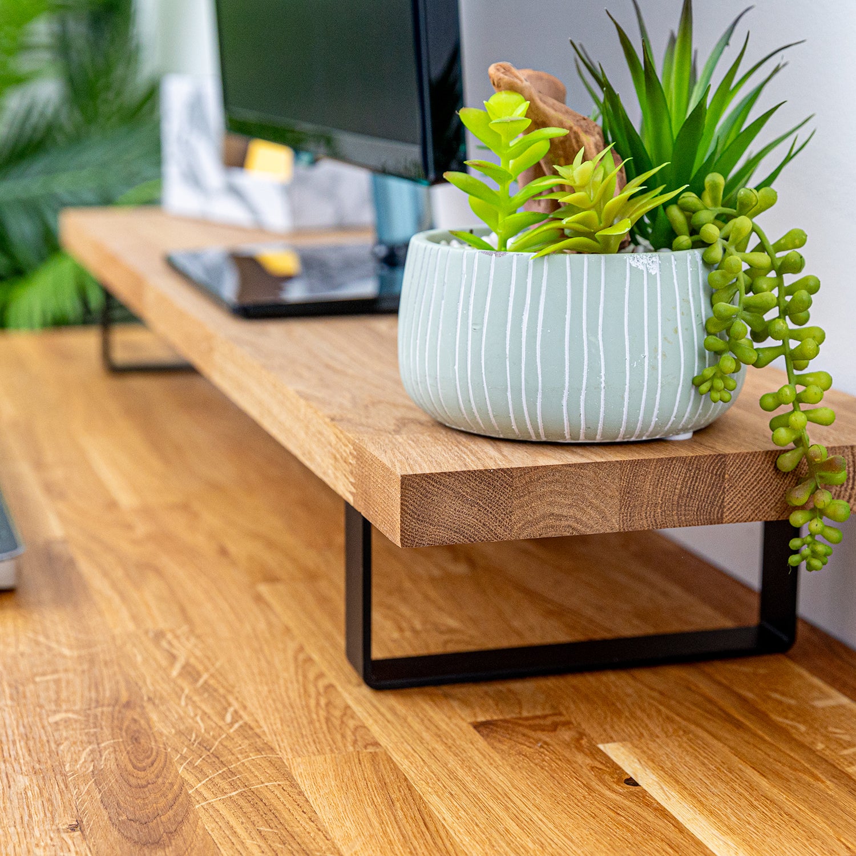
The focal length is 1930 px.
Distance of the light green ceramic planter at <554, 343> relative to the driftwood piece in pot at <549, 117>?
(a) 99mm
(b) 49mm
(a)
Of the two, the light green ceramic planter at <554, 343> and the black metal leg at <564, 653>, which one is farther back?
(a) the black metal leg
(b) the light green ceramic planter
(a)
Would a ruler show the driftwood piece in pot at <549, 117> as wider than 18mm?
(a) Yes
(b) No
(a)
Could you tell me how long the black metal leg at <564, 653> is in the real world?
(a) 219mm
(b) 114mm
(a)
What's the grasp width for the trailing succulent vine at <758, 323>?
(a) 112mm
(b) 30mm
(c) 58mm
(c)
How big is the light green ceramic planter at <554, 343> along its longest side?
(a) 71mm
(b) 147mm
(b)
